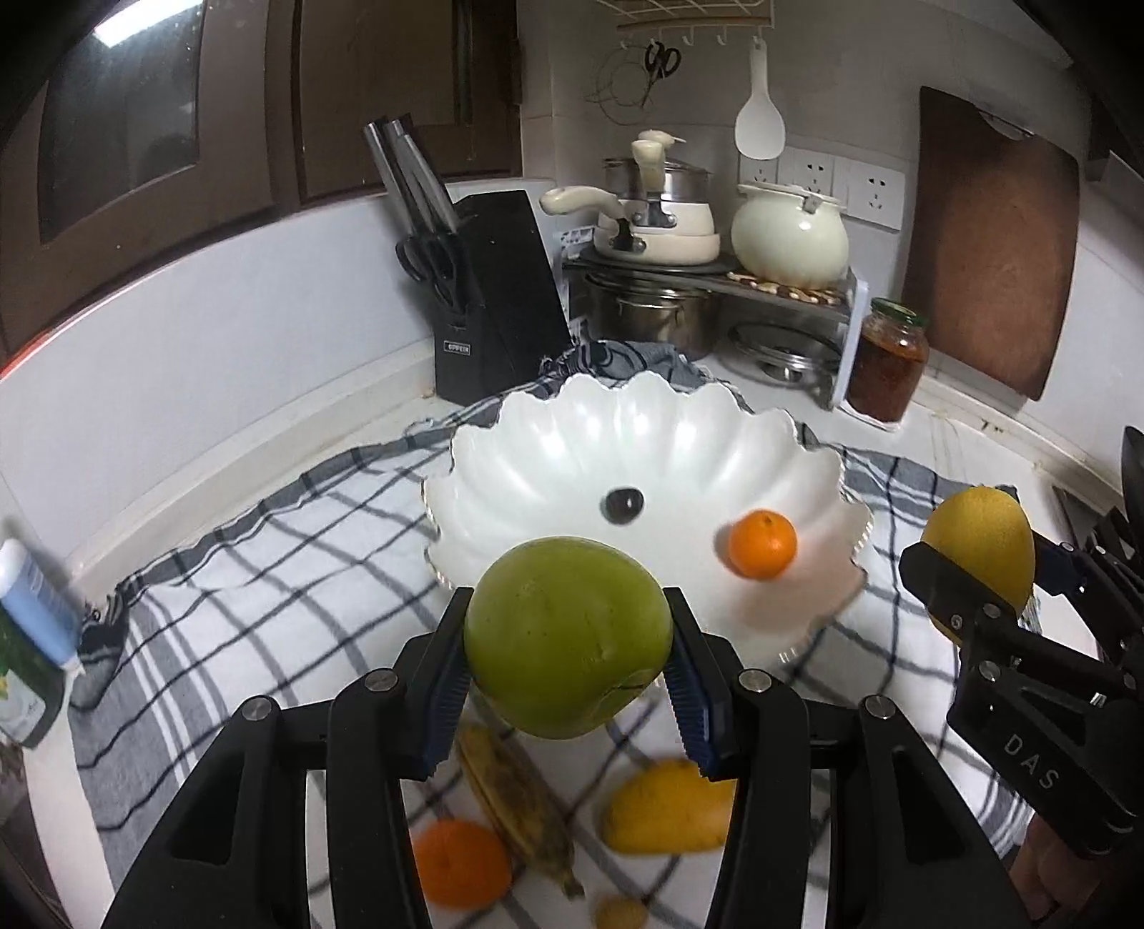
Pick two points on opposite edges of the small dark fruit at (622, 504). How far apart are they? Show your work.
Physical span ≈ 3.1 cm
Opposite edges: (607, 520), (637, 489)
Span in pixels = √((637 - 607)² + (520 - 489)²) = 43 px
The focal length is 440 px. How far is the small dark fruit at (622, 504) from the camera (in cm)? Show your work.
Depth = focal length · physical span / span in pixels = 440 · 3.1 / 43 = 31.7 cm
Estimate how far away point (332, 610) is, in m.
0.268
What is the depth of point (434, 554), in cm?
22.1
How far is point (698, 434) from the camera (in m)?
0.367
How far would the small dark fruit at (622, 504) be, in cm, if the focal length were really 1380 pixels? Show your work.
Depth = focal length · physical span / span in pixels = 1380 · 3.1 / 43 = 99.5 cm
